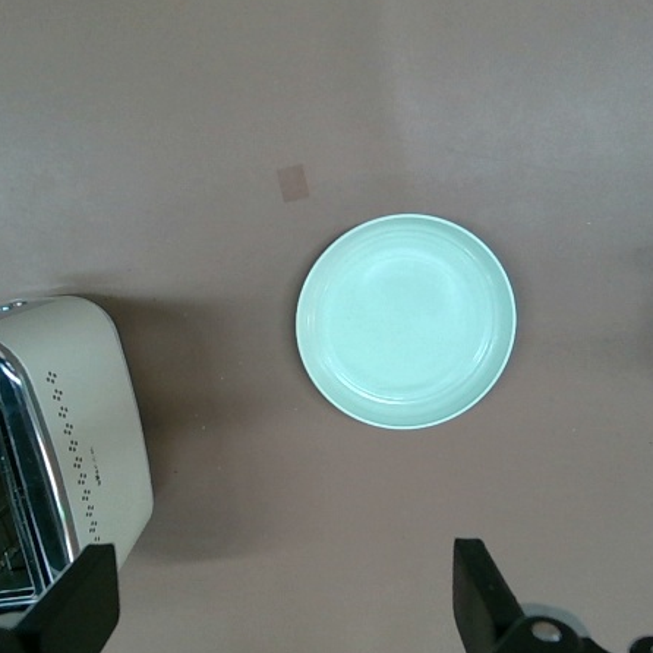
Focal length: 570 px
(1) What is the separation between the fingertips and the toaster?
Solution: 27.8 cm.
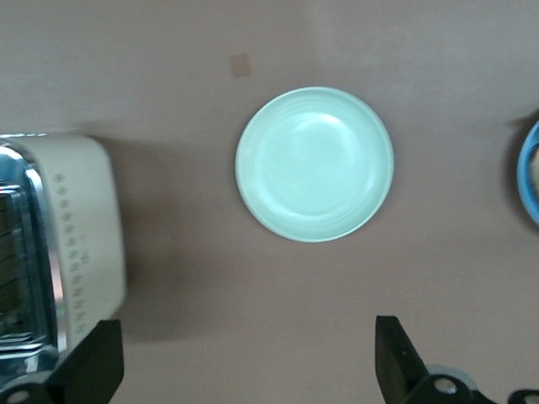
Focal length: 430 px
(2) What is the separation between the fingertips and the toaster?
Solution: 32.9 cm.
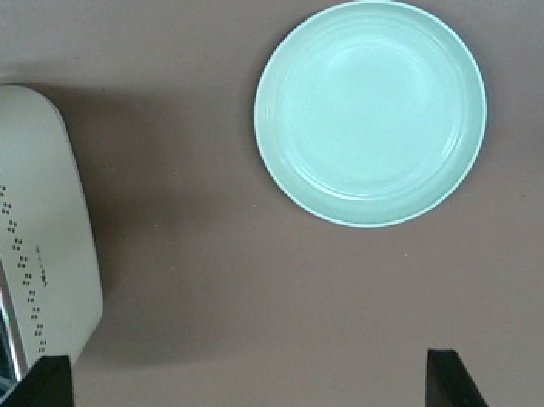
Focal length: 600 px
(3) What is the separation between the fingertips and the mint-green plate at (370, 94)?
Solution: 38.1 cm.
